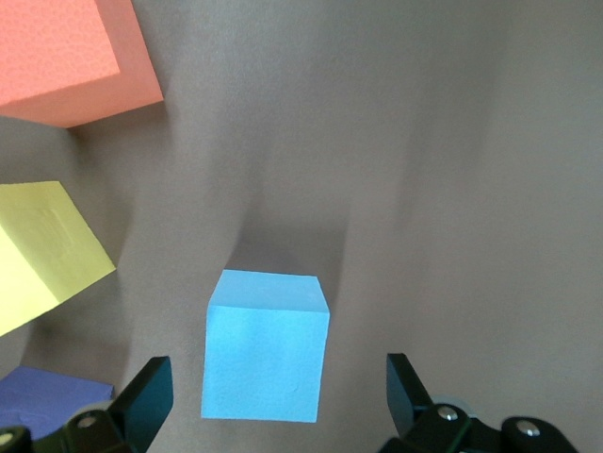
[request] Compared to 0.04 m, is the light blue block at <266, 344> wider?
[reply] yes
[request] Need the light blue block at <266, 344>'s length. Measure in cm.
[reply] It measures roughly 8.1 cm.
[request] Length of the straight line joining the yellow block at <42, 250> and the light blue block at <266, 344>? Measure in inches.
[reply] I'd say 4.6 in.
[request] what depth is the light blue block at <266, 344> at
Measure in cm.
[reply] Maybe 16.6 cm.
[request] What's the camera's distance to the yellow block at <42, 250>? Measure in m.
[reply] 0.174 m or so.
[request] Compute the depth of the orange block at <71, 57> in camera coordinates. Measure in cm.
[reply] About 14.6 cm from the camera.
